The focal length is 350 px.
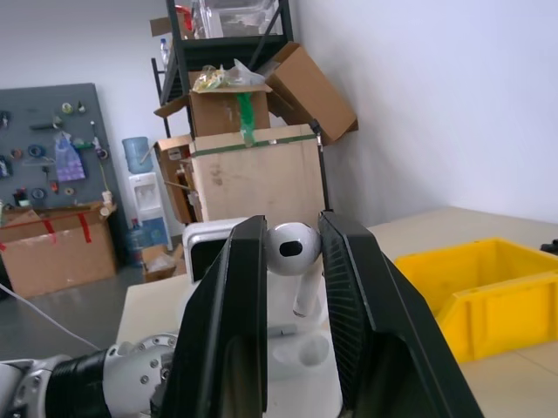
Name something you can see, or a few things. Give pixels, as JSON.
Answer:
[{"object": "open case", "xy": [293, 348]}]

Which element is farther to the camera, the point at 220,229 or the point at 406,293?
the point at 220,229

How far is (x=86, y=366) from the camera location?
254mm

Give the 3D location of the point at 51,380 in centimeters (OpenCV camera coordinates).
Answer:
(-16.4, 12.5, 24.9)

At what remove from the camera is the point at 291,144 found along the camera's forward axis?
45.21 inches

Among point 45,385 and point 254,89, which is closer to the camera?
point 45,385

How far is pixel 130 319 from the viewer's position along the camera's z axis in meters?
0.60

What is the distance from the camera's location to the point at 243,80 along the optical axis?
1054 millimetres

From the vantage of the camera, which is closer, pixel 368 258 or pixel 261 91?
pixel 368 258

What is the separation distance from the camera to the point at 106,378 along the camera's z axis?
24.4 centimetres

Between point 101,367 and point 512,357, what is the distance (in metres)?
0.39

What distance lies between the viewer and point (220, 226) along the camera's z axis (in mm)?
197

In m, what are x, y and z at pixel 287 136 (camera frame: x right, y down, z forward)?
(0.040, -0.240, 1.134)

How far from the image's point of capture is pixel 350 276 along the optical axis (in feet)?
0.22

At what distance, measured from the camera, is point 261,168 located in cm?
112.0

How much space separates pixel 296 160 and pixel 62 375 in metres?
0.98

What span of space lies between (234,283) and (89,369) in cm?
24.9

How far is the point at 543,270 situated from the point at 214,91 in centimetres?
89.1
